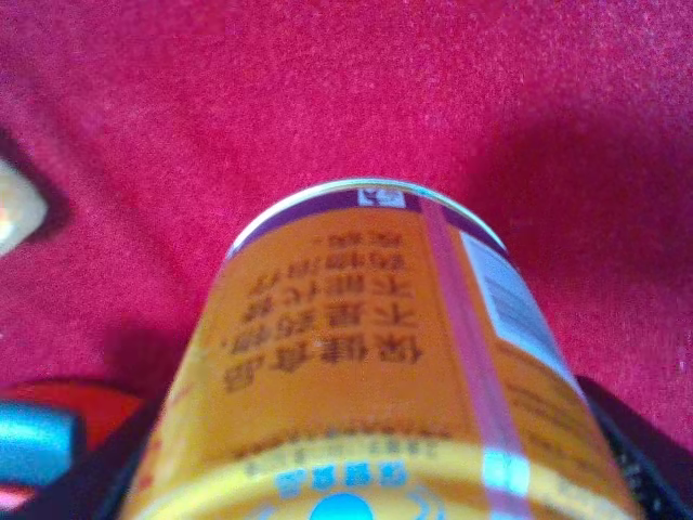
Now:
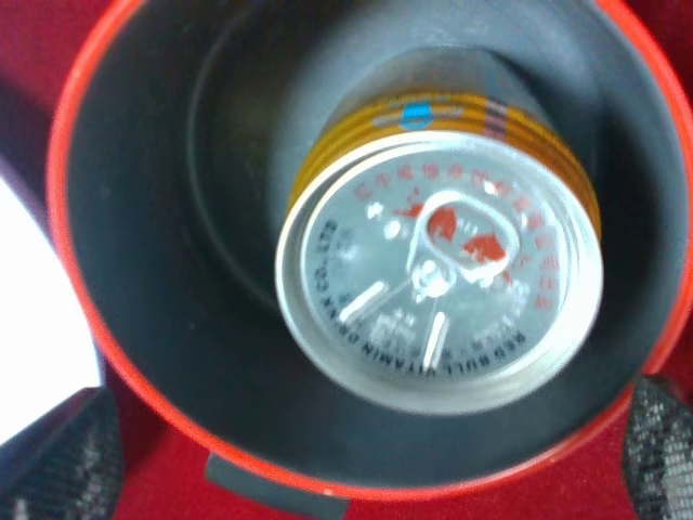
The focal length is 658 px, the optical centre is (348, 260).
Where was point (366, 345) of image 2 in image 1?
out of view
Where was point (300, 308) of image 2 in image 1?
out of view
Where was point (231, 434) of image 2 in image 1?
out of view
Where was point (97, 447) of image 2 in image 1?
on the gripper
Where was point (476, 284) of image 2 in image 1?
out of view
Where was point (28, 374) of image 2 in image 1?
out of view
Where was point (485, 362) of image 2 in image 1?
out of view
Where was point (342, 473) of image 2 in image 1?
out of view
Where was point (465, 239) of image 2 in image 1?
out of view
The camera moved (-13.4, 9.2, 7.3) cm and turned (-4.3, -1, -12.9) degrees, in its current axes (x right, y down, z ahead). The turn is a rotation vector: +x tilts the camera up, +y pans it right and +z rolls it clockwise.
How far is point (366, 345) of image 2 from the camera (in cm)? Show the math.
Match in image 1: out of view, so can't triangulate
Depth by eye ≈ 13.6 cm
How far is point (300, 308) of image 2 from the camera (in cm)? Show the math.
Match in image 1: out of view, so can't triangulate
Depth by eye ≈ 13.2 cm
